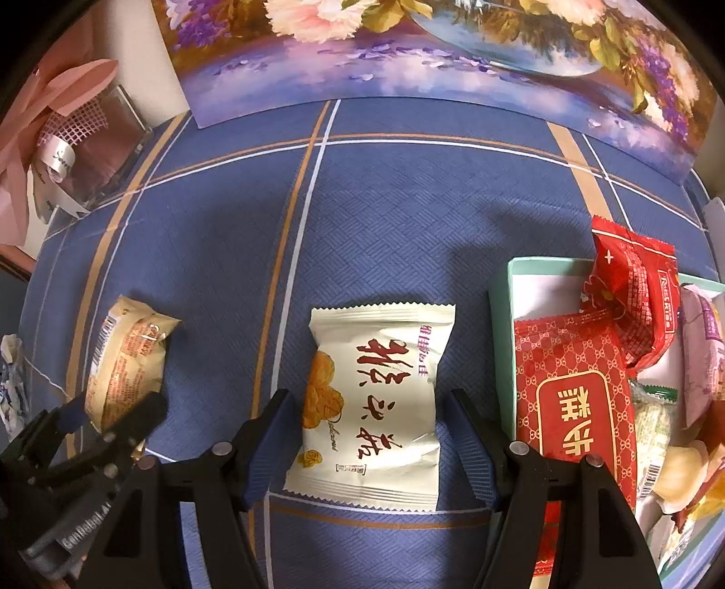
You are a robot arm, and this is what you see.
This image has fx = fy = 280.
Question: Nearer to camera: the surface at (300, 299), or the box at (503, 317)?
Answer: The box at (503, 317).

Question: The white packet at (376, 403): less than 160 millimetres from camera?
Answer: Yes.

Question: Find the distance between the surface at (300, 299) and the box at (503, 317).
Answer: 97 millimetres.

Question: Estimate the distance that separates the surface at (224, 132) and the white packet at (376, 403).
Answer: 275 millimetres.

Question: Tell me the distance from the viewpoint to the surface at (562, 307).
Answer: 117 millimetres.

Question: Estimate the distance from the camera to the surface at (505, 378).
Answer: 99 millimetres.

Question: Now find how far the surface at (160, 455) is from the surface at (541, 373).
Answer: 212 millimetres.

Question: What's the length of the vector from the surface at (562, 307) to the surface at (287, 504)?
Answer: 170 millimetres.

